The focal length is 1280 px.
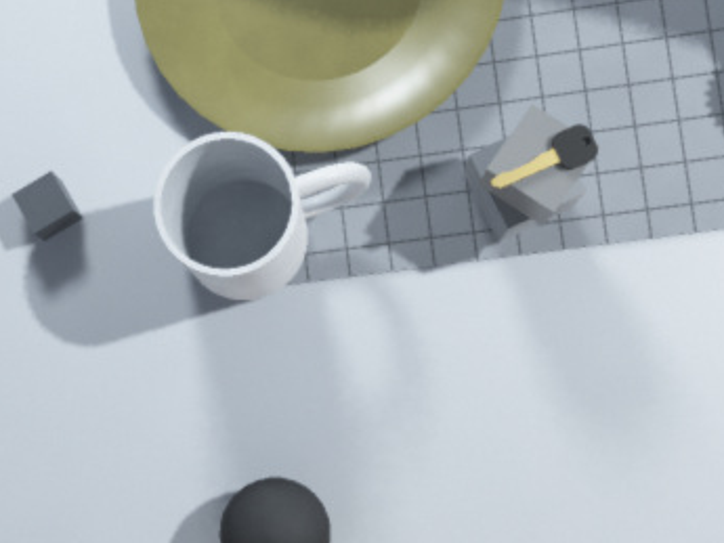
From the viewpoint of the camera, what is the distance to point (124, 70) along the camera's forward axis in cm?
71.1

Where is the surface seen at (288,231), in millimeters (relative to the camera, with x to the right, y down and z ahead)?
(-34, -18, 597)

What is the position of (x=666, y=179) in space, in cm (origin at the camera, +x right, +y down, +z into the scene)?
(15.7, -4.8, 70.0)

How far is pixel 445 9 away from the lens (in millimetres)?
703

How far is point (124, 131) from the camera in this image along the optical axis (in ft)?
2.317

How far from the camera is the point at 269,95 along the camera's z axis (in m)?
0.697

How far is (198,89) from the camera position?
0.690 meters

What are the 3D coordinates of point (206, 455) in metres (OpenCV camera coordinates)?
(-0.083, 0.099, 0.682)

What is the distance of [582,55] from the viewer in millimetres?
710

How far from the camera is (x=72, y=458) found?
0.681 meters

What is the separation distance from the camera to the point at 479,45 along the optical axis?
690 millimetres

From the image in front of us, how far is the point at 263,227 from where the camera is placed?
0.693m
